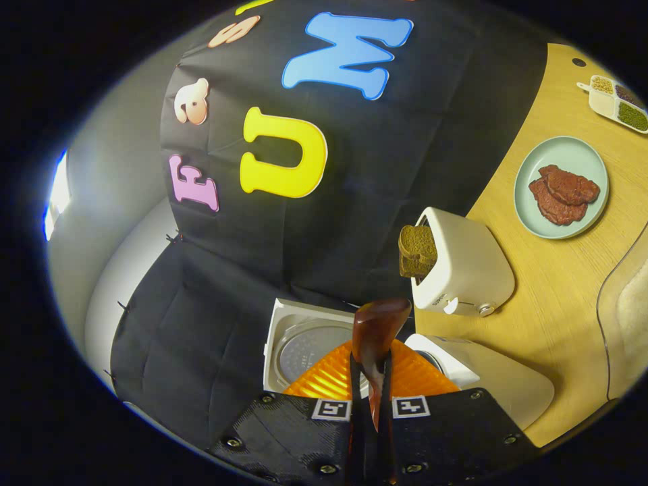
(1) does the spot at pixel <462, 198> exceed 20 cm in distance from the camera
Solution: Yes.
(2) does the spot at pixel <192, 254> exceed 50 cm in distance from the camera
Solution: Yes.
(3) does the spot at pixel <333, 337> exceed 50 cm in distance from the camera
Solution: No.
(4) does the spot at pixel <220, 271> exceed 200 cm in distance from the camera
Solution: No.
(5) does the spot at pixel <548, 217> exceed 10 cm in distance from the camera
Solution: Yes.
